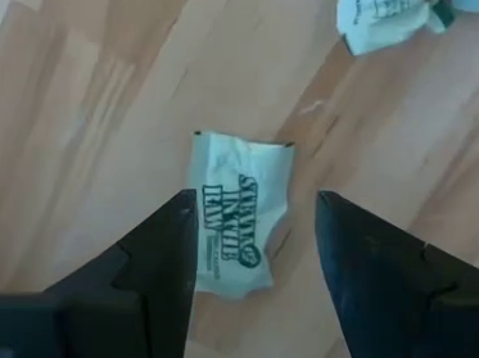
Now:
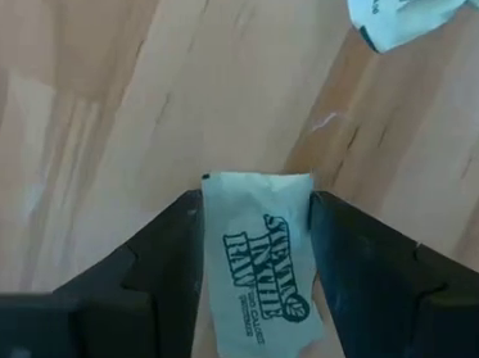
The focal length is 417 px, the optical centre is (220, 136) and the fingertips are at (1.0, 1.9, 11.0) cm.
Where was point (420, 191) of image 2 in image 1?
[381, 179]
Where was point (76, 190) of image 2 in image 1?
[106, 129]
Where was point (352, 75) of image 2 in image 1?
[337, 72]
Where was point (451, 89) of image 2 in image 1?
[418, 96]
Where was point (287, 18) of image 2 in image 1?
[291, 21]
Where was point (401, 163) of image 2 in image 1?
[368, 152]
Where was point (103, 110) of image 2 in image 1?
[137, 70]
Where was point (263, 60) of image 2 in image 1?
[268, 52]
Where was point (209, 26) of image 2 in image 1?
[228, 19]
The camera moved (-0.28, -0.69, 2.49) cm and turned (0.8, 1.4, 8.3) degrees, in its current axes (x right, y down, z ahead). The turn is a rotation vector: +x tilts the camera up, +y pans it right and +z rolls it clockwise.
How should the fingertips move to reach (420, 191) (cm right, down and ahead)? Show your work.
Same point in image 1: (381, 179)
Lens distortion: small
With the camera's turn undone = (381, 179) rotated by (-0.8, -1.4, -8.3) degrees = (374, 162)
Shift in x = 374 - 420 = -46 px
Pixels from centre = 374 - 220 = 154 px
Depth = (focal length * move right - pixels from centre * move ahead) / shift = (417 * (-0.28) - 154 * 2.49) / (-46) = (-116.76 - 383.46) / (-46) = -500.22 / (-46) = 10.9 cm
Right of the camera = (x - centre x) * depth / focal length = (420 - 220) * 10.9 / 417 = 5.2 cm
Down from the camera = (y - centre y) * depth / focal length = (191 - 136) * 10.9 / 417 = 1.4 cm
Offset = (right, down, depth) - fingertips = (5.2, 1.4, 10.9) - (1.0, 1.9, 11.0) = (4.2, -0.5, -0.1) cm
Would the fingertips close on that exact spot? maybe
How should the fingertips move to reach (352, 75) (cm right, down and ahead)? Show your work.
Same point in image 1: (337, 72)
Lens distortion: small
With the camera's turn undone = (337, 72) rotated by (-0.8, -1.4, -8.3) degrees = (316, 63)
Shift in x = 316 - 352 = -36 px
Pixels from centre = 316 - 220 = 96 px
Depth = (focal length * move right - pixels from centre * move ahead) / shift = (417 * (-0.28) - 96 * 2.49) / (-36) = (-116.76 - 239.04) / (-36) = -355.8 / (-36) = 9.9 cm
Right of the camera = (x - centre x) * depth / focal length = (352 - 220) * 9.9 / 417 = 3.1 cm
Down from the camera = (y - centre y) * depth / focal length = (75 - 136) * 9.9 / 417 = -1.4 cm
Offset = (right, down, depth) - fingertips = (3.1, -1.4, 9.9) - (1.0, 1.9, 11.0) = (2.1, -3.3, -1.1) cm
Would the fingertips close on that exact spot? no
